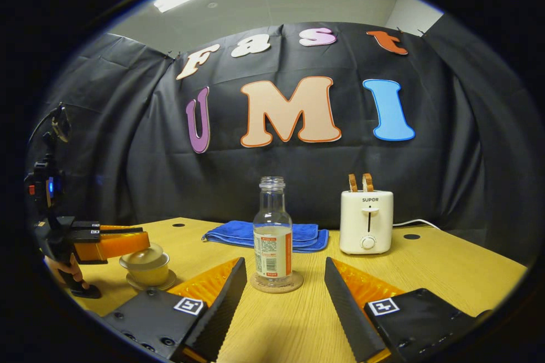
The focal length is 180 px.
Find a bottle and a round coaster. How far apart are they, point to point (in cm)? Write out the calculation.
Bottle: pixel (273, 220), depth ≈ 24.3 cm
Round coaster: pixel (295, 283), depth ≈ 25.8 cm
Difference in the image plane ≈ 13.7 cm
Depth difference = 25.8 − 24.3 = 1.5 cm
Distance = √(difference in the image plane² + depth difference²) = √(13.7² + 1.5²) = 13.8 cm
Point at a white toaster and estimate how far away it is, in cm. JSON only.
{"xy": [366, 205], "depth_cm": 34.3}
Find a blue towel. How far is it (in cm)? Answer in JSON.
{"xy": [234, 233], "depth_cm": 49.6}
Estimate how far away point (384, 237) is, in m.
0.329
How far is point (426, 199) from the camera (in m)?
0.487
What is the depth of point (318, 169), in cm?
58.4
